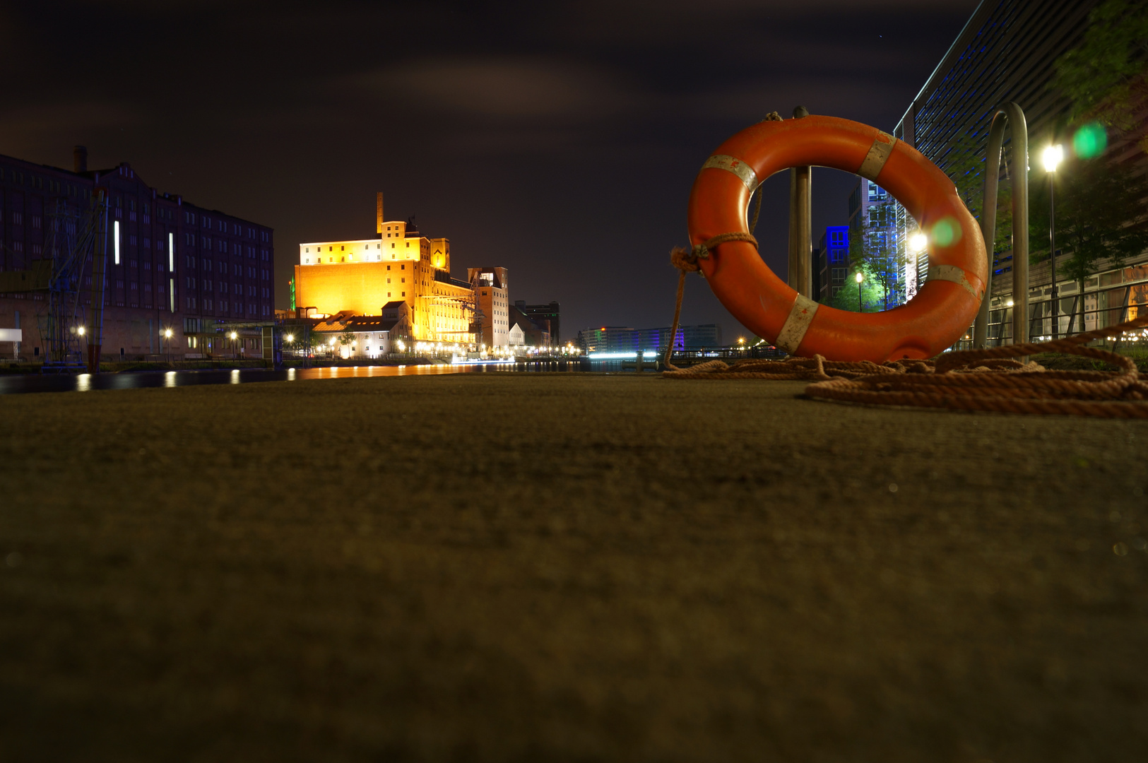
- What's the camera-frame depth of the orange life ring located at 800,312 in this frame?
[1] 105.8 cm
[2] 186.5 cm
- 2
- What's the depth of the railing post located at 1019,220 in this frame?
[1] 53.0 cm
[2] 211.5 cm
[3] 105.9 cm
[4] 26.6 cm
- 2
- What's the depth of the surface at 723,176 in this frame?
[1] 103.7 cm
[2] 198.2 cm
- 2
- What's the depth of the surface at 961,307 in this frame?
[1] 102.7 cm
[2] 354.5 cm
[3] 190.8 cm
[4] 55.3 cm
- 3
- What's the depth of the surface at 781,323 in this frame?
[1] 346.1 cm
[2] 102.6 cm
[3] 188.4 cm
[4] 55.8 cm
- 3
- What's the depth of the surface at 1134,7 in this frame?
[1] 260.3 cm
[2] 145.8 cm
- 1
